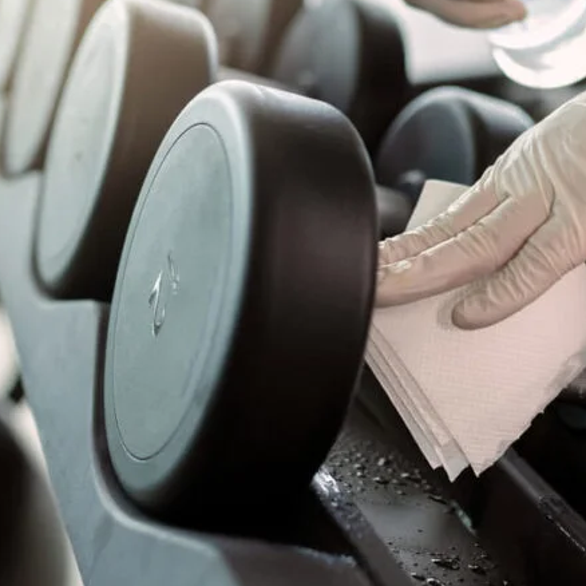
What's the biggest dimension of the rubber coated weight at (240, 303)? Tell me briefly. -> Somewhere around 162mm.
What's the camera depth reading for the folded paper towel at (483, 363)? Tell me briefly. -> Roughly 670mm from the viewpoint.
